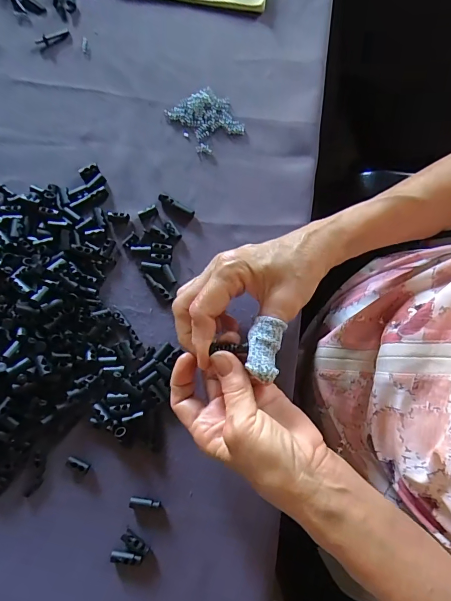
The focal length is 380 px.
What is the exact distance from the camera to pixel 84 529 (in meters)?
0.305

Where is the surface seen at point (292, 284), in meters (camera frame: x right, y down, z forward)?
(0.045, -0.011, 0.253)

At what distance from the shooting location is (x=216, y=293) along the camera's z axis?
0.251m

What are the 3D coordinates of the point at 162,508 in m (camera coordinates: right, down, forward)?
(-0.051, 0.169, 0.302)

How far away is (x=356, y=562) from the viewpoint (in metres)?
0.220

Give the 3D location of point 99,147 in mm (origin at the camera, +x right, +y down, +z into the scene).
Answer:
(-123, -149, 378)

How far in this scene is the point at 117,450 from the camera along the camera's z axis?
31.4 centimetres

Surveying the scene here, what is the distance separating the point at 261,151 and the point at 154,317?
0.627 ft

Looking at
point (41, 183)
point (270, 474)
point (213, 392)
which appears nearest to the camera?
point (270, 474)

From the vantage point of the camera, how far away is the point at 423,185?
288 millimetres

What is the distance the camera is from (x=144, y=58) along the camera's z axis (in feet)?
1.293

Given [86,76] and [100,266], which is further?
[86,76]

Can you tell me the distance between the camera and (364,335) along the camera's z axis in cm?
31.9

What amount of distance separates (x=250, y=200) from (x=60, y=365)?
22.4 centimetres

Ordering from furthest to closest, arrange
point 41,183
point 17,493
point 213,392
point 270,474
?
1. point 41,183
2. point 17,493
3. point 213,392
4. point 270,474

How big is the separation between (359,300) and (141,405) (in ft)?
0.717

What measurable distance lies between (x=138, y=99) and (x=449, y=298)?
1.109 ft

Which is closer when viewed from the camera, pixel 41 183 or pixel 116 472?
pixel 116 472

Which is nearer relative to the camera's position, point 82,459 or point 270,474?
point 270,474

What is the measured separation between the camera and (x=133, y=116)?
383 millimetres

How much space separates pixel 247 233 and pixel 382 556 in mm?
265

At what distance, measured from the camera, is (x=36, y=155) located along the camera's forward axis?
37.3cm

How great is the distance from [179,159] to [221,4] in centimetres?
18.1
